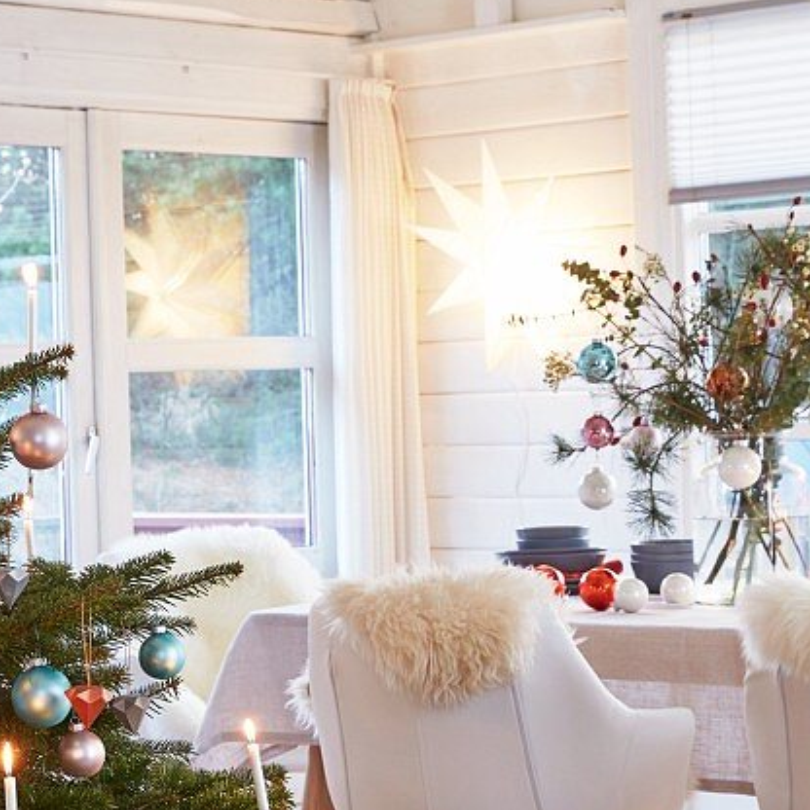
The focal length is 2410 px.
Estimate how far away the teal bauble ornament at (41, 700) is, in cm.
304.5
